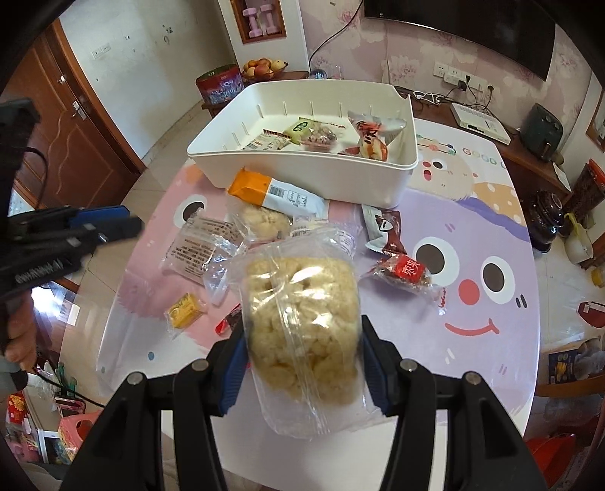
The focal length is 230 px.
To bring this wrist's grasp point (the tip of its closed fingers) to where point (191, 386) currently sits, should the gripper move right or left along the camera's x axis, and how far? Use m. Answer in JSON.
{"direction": "left", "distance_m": 0.039}

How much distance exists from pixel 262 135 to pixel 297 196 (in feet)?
0.63

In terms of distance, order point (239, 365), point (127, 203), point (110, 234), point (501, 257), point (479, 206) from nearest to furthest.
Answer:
point (239, 365), point (110, 234), point (501, 257), point (479, 206), point (127, 203)

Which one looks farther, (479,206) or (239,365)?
(479,206)

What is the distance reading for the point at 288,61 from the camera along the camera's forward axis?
96.7 cm

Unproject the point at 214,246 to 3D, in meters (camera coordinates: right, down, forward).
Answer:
(-0.100, -0.016, 0.247)

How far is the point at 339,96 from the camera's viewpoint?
0.35m

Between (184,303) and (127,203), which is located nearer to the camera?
(184,303)

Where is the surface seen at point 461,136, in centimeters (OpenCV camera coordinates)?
(32.9, -25.7, 34.6)

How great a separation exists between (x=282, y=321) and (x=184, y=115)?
8.603ft

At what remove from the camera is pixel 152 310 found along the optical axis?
27.5 cm

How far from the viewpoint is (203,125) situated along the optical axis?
1.77 meters

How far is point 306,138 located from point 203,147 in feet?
0.54

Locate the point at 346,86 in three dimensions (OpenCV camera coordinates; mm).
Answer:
(79, -319, 331)

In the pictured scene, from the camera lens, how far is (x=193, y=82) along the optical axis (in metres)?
1.71

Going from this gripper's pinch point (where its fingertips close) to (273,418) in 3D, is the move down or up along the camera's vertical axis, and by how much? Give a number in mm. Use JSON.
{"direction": "down", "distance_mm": 48}

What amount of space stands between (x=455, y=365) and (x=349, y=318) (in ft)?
0.63

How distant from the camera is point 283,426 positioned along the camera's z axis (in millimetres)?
100

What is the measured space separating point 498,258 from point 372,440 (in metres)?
0.28

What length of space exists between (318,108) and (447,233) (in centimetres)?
33.9

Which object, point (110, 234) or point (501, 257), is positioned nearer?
point (110, 234)

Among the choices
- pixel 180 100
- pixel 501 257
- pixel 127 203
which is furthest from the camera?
pixel 180 100

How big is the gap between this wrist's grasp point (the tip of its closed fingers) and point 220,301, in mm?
171

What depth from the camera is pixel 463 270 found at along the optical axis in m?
0.24

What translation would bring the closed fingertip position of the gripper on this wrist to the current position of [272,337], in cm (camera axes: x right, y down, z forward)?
(-1.5, -0.1, -2.9)

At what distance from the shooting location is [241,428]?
0.20m

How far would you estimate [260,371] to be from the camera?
0.331 ft
